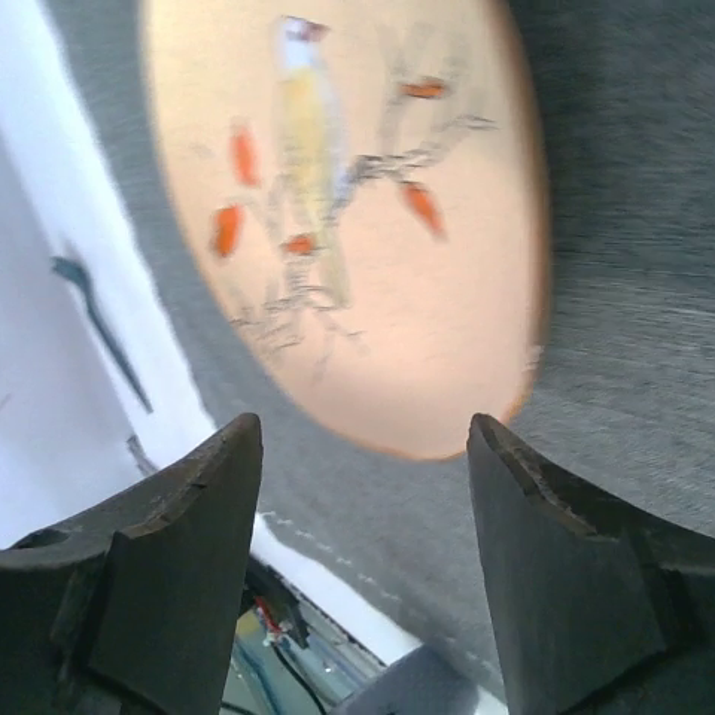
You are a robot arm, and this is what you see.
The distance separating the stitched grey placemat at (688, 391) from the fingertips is 8.6 centimeters.
